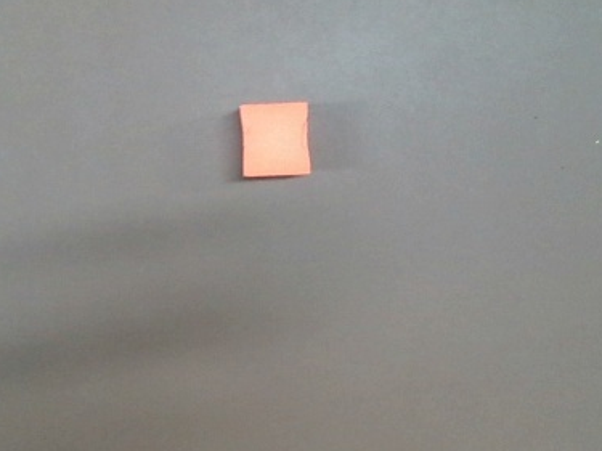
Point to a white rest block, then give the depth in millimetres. no white rest block visible
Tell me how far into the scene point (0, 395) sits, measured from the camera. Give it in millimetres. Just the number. 631
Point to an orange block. (276, 142)
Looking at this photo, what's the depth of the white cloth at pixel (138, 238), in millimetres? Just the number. not found
